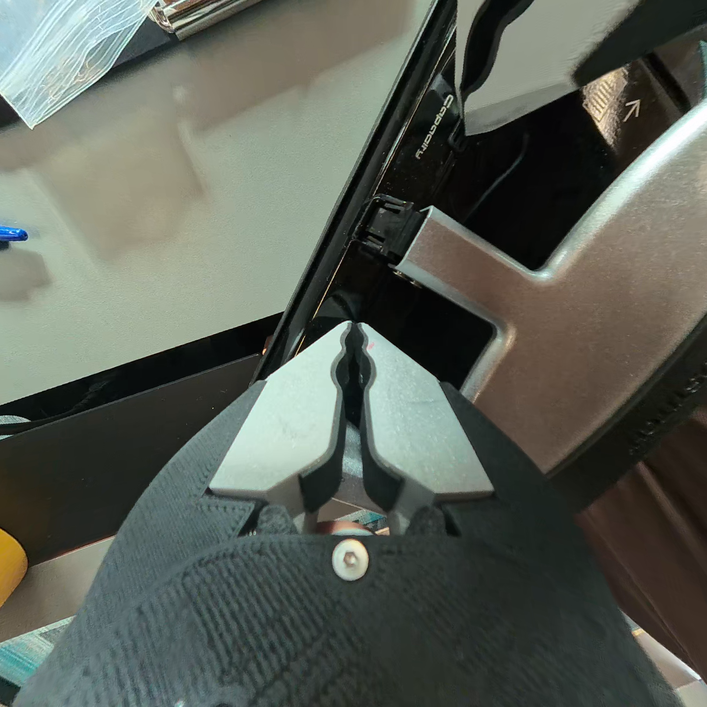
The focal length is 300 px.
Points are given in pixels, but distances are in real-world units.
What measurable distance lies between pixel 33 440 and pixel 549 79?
0.944 feet

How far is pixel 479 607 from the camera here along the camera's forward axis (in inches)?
1.76

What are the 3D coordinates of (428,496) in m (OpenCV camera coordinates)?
(0.016, 0.031, 0.064)

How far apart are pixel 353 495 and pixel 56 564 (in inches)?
9.54

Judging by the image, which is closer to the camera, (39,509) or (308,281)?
(308,281)

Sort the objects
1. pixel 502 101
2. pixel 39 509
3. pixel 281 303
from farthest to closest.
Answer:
pixel 39 509, pixel 281 303, pixel 502 101

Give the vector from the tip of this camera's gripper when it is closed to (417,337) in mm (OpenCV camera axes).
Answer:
(33, 6, 2)

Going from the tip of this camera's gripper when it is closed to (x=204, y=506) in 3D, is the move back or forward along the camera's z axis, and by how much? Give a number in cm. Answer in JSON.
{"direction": "back", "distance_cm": 9.1}

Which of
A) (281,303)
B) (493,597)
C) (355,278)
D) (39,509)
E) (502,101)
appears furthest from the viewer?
(39,509)

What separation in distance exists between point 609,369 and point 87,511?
12.49 inches

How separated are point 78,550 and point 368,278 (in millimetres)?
281

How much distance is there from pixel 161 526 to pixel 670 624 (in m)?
0.354

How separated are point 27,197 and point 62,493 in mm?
178

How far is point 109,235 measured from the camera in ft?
0.473

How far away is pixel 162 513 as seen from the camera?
0.060 meters

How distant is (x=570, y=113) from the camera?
0.447 ft

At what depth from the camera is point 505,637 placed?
42 millimetres

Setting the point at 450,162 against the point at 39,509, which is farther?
the point at 39,509

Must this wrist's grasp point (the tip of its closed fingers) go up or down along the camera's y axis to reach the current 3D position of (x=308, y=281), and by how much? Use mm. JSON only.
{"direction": "up", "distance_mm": 23}

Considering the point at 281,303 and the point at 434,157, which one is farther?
the point at 281,303

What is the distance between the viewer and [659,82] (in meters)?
0.136

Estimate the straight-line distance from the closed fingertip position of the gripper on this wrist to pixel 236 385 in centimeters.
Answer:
8.8

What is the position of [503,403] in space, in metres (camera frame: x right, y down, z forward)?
(0.066, 0.022, 0.131)

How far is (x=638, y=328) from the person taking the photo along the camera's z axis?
0.121m

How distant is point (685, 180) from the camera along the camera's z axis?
0.103 meters

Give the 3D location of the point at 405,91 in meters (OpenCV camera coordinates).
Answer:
(0.023, -0.117, 0.132)

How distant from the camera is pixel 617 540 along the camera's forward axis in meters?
0.240
